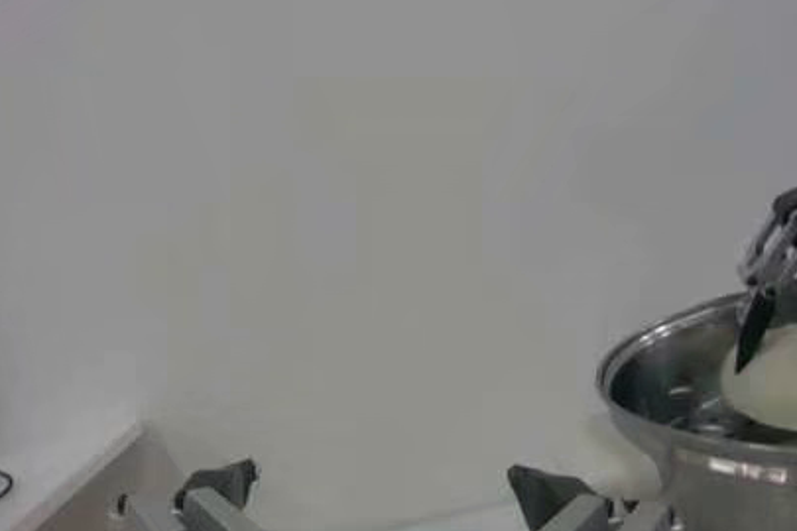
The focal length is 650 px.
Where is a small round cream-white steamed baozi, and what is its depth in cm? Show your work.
Position in the image: (792, 388)
Opposite edges: (787, 327), (787, 429)
Span in pixels = 429 - 327 = 102 px
Actual span: about 6.7 cm
Depth = focal length * actual span / span in pixels = 650 * 6.7 / 102 = 42.7 cm
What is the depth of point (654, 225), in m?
0.665
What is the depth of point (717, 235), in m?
0.658
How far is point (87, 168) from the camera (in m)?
0.730
